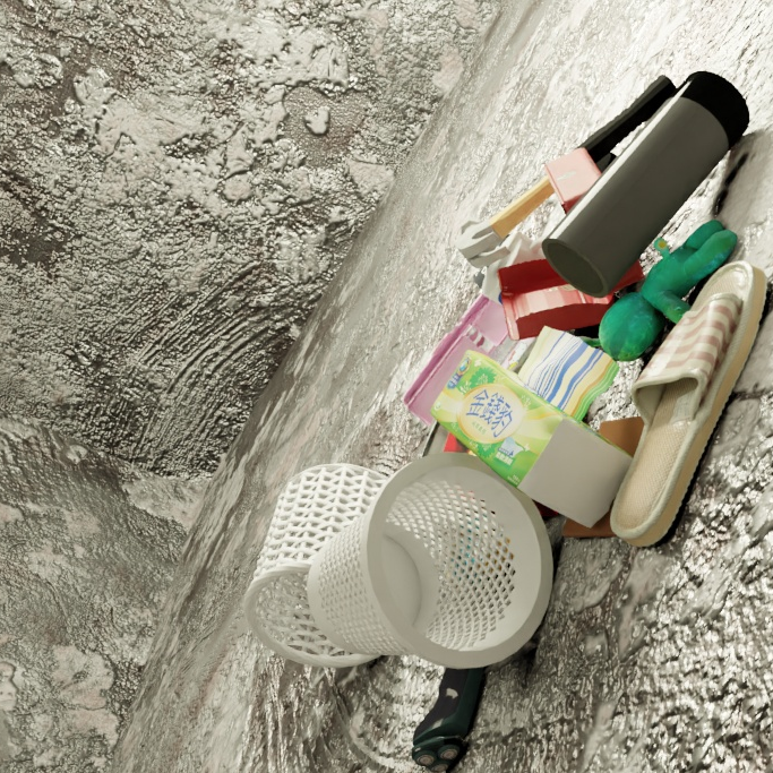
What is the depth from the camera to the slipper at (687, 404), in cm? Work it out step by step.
Edges: (741, 261), (619, 539)
Actual size parallel to the image plane ≈ 25.7 cm
Apparent size = √((741 - 619)² + (539 - 261)²) = 304 px
Focal length ≈ 1040 px
Depth = focal length · actual size / apparent size = 1040 · 25.7 / 304 = 87.9 cm
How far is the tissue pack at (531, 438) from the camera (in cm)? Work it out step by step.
Edges: (446, 383), (614, 499)
Actual size parallel to the image plane ≈ 19.0 cm
Apparent size = √((614 - 446)² + (499 - 383)²) = 204 px
Depth = focal length · actual size / apparent size = 1040 · 19.0 / 204 = 96.9 cm
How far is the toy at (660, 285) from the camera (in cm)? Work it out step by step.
Edges: (718, 220), (610, 356)
Actual size parallel to the image plane ≈ 16.8 cm
Apparent size = √((718 - 610)² + (356 - 220)²) = 174 px
Depth = focal length · actual size / apparent size = 1040 · 16.8 / 174 = 100.4 cm
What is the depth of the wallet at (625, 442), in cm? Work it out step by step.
Edges: (619, 418), (586, 538)
Actual size parallel to the image plane ≈ 11.6 cm
Apparent size = √((619 - 586)² + (538 - 418)²) = 124 px
Depth = focal length · actual size / apparent size = 1040 · 11.6 / 124 = 97.3 cm
